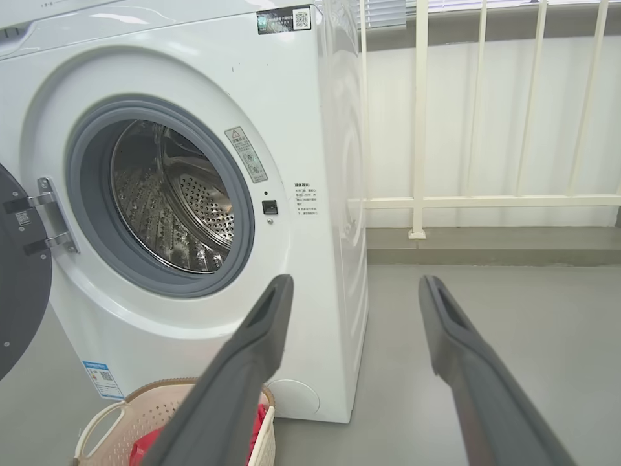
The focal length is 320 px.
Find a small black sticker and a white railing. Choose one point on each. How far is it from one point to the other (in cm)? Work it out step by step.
Small black sticker: at (284, 20), depth ≈ 37.6 cm
White railing: at (396, 202), depth ≈ 138.9 cm
Offset in the image plane ≈ 30.4 cm
Depth offset = 138.9 − 37.6 = 101.3 cm
Straight-line distance = √(offset in the image plane² + depth offset²) = √(30.4² + 101.3²) = 105.8 cm
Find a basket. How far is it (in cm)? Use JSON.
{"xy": [149, 406], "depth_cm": 61.5}
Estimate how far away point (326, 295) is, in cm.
52.2
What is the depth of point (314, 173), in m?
0.443
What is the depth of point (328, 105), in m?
0.439
